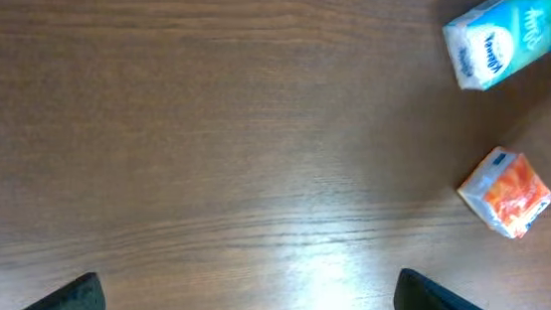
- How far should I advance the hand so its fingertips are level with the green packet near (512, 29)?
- 17.5 centimeters
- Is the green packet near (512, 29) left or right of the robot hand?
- Right
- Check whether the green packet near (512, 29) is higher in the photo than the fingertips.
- Yes
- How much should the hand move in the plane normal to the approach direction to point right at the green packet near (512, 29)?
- 18.3 centimeters right and 6.5 centimeters up
